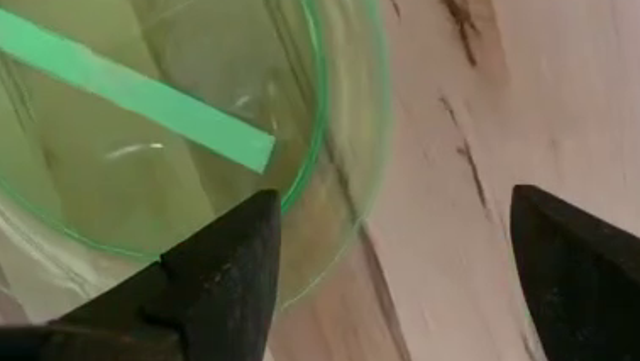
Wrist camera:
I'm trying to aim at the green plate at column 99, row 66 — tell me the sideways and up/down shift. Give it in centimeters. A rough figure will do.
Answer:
Left by 8 cm, up by 2 cm.
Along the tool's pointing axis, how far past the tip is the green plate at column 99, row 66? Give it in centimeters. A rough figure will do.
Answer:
5 cm.
